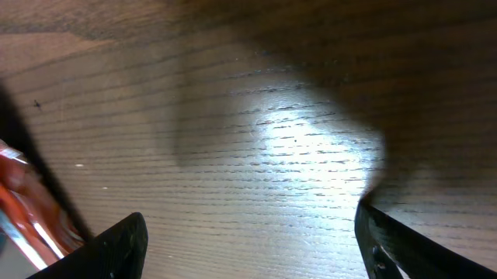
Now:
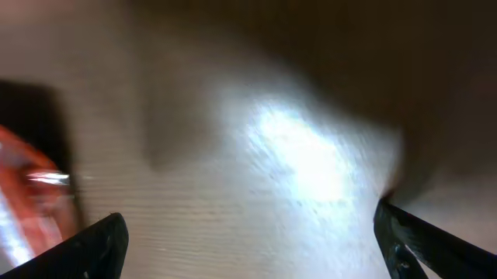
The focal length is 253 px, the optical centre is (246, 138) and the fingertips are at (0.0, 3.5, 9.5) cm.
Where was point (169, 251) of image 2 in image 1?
[176, 258]
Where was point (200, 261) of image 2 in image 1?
[204, 267]
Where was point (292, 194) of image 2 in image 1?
[288, 198]
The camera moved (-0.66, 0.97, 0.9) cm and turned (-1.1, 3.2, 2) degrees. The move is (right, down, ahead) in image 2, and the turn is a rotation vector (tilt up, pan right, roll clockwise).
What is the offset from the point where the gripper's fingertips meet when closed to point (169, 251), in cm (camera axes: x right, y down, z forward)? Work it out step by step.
Same point in image 1: (176, 258)
Lens distortion: small
Corrected for the turn = (176, 258) rotated by (1.1, -3.2, -2) degrees = (165, 257)
Shift in y = 257 - 251 = 6 px, too small to triangulate
Depth ≈ 14.8 cm
Right of the camera = (x - centre x) · depth / focal length = (169 - 246) · 14.8 / 253 = -4.5 cm
Down from the camera = (y - centre y) · depth / focal length = (251 - 138) · 14.8 / 253 = 6.6 cm
From the fingertips = (right, down, depth) - fingertips = (-4.5, 6.6, 14.8) - (0.0, 3.5, 9.5) = (-4.5, 3.1, 5.3) cm
Would closing now pinch that exact spot? no
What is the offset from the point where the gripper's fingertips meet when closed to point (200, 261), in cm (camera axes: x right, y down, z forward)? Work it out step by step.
Same point in image 1: (204, 267)
Lens distortion: small
Corrected for the turn = (204, 267) rotated by (1.1, -3.2, -2) degrees = (194, 264)
Shift in x = 194 - 200 = -6 px, too small to triangulate
Depth ≈ 14.5 cm
Right of the camera = (x - centre x) · depth / focal length = (200 - 246) · 14.5 / 253 = -2.6 cm
Down from the camera = (y - centre y) · depth / focal length = (261 - 138) · 14.5 / 253 = 7.0 cm
From the fingertips = (right, down, depth) - fingertips = (-2.6, 7.0, 14.5) - (0.0, 3.5, 9.5) = (-2.6, 3.5, 5.0) cm
Would closing now pinch that exact spot? no
